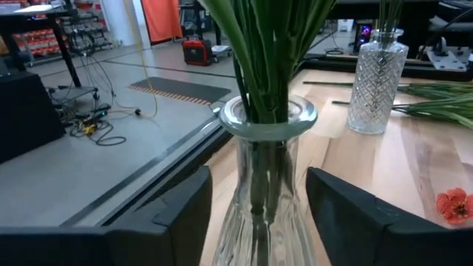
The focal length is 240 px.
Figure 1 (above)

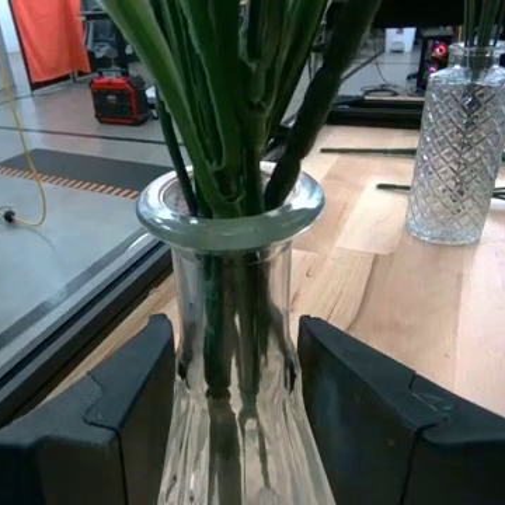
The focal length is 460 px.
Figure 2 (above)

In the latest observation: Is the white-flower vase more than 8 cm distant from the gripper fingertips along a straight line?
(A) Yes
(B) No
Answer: B
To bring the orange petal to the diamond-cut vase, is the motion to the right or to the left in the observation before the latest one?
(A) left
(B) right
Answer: A
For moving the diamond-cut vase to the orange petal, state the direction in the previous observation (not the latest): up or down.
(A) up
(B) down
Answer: B
